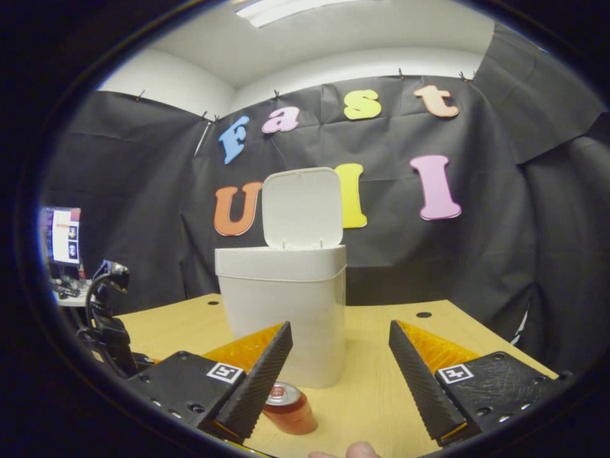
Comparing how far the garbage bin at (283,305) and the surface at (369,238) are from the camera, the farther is the surface at (369,238).
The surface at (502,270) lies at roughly 484 mm from the camera.
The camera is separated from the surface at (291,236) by 459 mm.
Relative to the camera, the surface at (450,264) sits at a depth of 595 mm.
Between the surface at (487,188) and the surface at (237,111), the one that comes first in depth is the surface at (487,188).
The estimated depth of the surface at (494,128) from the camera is 488 mm.
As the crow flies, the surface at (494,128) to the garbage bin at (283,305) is 1082 mm.
